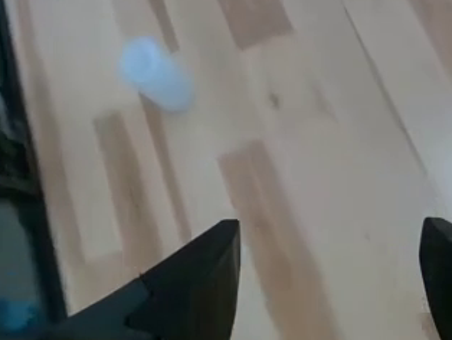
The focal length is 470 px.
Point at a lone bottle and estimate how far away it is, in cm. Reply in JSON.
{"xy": [154, 69], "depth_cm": 31.1}
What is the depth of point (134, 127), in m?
0.369
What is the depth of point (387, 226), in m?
0.310
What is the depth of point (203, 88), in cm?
36.5
